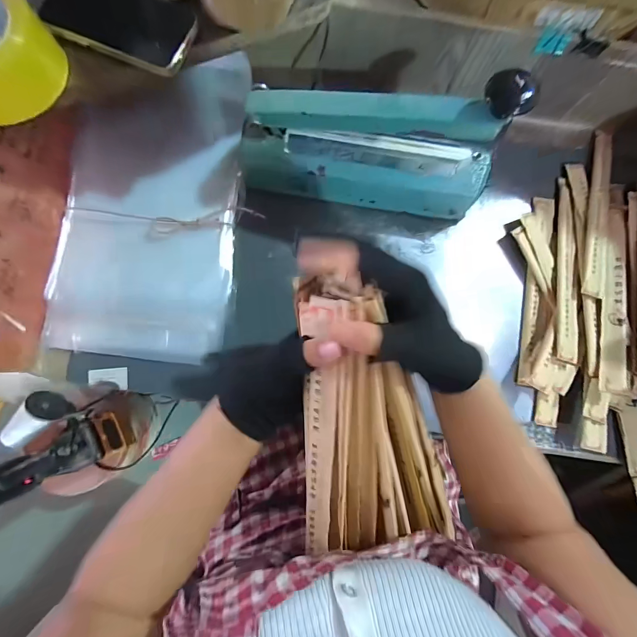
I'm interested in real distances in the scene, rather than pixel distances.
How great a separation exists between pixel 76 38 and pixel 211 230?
0.21 meters

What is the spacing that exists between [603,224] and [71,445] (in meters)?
0.91

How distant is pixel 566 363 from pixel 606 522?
0.70m

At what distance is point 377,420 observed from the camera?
25.3cm

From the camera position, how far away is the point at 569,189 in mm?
450

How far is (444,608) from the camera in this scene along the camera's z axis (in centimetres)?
21.5

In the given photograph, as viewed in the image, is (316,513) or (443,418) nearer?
(316,513)

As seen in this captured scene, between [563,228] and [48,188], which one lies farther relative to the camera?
[563,228]

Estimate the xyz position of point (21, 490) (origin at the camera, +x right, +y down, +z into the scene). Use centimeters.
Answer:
(-51.5, 29.8, 55.1)

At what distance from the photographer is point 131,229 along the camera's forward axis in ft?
1.34

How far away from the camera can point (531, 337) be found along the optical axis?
1.395 feet

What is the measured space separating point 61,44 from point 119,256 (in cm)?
21.4

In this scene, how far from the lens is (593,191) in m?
0.44

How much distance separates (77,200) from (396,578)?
0.54 meters

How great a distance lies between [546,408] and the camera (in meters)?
0.41

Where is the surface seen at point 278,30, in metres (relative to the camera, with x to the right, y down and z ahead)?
(-0.043, -0.309, 0.341)

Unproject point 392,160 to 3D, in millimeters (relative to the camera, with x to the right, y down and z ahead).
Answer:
(88, -189, 380)

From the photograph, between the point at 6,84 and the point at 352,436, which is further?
the point at 6,84

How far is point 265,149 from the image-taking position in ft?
1.26

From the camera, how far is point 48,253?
408mm

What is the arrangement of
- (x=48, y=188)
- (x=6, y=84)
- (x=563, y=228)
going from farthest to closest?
(x=563, y=228)
(x=48, y=188)
(x=6, y=84)

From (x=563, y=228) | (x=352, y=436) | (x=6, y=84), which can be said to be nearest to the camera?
(x=352, y=436)

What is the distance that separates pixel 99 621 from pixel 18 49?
47.5 cm
